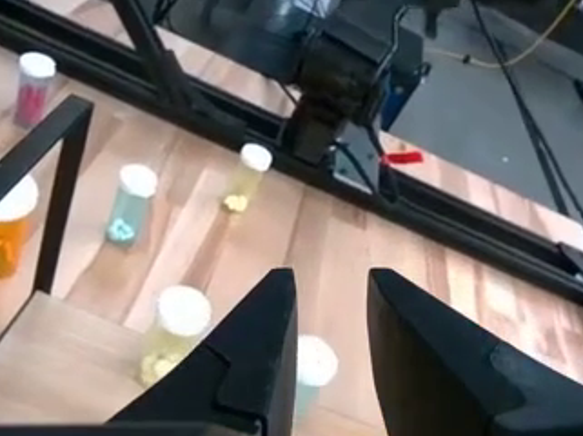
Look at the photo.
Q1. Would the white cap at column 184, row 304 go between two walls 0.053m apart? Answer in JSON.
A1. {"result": true}

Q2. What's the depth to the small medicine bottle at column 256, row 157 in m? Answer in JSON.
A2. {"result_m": 0.503}

